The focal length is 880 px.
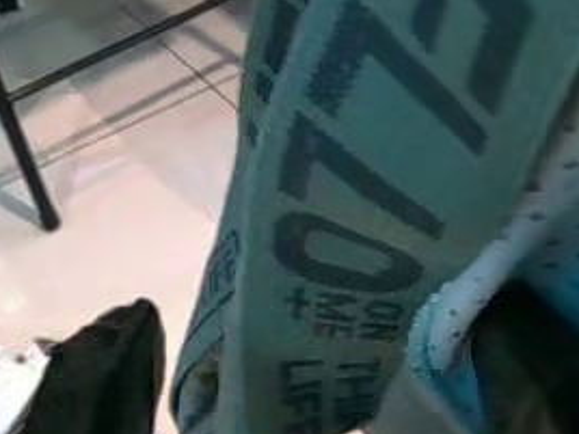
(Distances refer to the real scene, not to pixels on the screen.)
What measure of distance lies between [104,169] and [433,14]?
105.8 cm

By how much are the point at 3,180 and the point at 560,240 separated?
1.08 m

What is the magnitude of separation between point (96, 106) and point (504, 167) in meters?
1.14

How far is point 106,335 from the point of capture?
9.2 cm

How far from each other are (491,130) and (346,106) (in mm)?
13

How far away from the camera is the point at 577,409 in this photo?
0.251 ft

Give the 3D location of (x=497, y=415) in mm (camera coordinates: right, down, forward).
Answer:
(20, 19, 86)

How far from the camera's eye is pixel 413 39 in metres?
0.07

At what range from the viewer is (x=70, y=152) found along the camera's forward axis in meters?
1.12

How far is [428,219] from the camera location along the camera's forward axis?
3.44 inches

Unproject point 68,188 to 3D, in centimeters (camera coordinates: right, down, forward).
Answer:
(-27.6, -3.5, 107.8)

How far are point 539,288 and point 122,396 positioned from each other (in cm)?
4.4

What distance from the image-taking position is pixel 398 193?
8.5 centimetres

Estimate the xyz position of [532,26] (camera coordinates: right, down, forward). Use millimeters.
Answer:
(20, -15, 72)

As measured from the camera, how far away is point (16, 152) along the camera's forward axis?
0.98m

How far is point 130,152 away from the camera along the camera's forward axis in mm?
1121

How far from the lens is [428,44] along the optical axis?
0.07 metres
